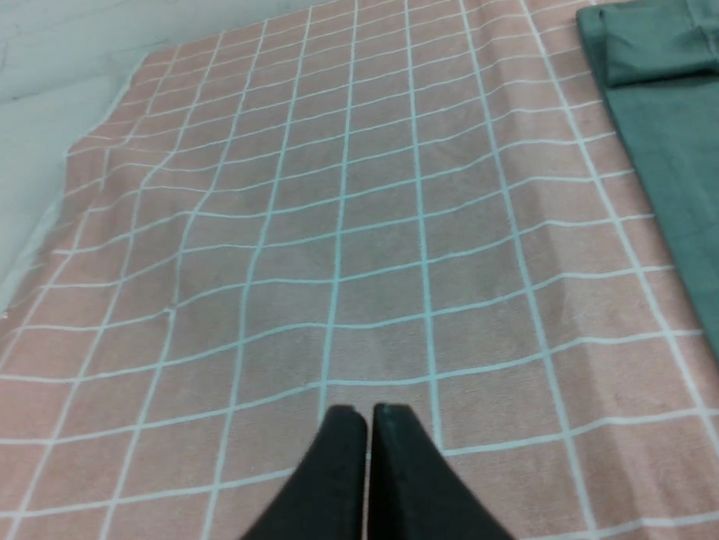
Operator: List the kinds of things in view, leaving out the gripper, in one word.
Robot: Fabric
Operator: Tell me how far into the scene the pink cloth at 334,262 sits, measured from the camera. A rough figure will do.
Robot: 379 millimeters.
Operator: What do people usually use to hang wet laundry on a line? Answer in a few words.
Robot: Clothes pegs
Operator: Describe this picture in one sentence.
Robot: A dark gripper points over a slightly wrinkled pinkish-brown cloth with a pale blue grid pattern, with a dark green fabric item at the upper right.
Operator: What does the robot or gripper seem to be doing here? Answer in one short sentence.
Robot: It seems to be handling or folding fabric.
